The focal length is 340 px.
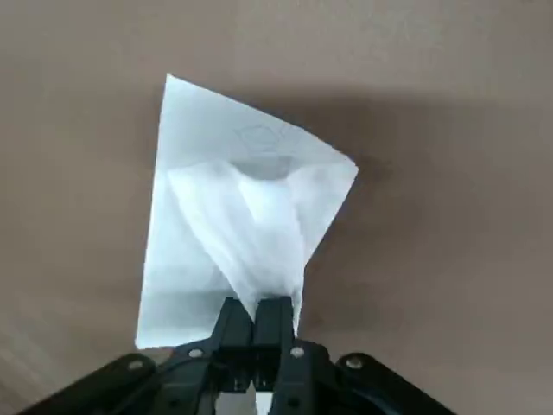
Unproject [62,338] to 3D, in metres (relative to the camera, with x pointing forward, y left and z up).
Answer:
(0.199, 0.130, -0.077)

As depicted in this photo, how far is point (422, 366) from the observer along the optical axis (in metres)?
0.173

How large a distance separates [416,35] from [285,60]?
4.7 centimetres

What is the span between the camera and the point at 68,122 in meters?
0.146

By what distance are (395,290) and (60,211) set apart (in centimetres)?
16.8

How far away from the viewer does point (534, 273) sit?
0.146m

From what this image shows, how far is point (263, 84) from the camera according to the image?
130 millimetres

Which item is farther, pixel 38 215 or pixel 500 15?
pixel 38 215

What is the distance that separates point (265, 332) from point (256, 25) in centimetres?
11.1

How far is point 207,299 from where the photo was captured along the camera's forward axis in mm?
164

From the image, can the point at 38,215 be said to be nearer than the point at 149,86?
No

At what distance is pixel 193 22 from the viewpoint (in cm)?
12.5

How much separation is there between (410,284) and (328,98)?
0.302ft

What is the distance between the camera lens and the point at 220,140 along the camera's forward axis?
0.142 meters

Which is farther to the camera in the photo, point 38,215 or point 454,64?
point 38,215

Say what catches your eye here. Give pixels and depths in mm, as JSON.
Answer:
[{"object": "white tissue", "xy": [233, 207], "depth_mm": 148}]

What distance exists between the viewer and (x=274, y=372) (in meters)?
0.112

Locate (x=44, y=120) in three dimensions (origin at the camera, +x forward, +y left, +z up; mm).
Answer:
(147, 104, 40)
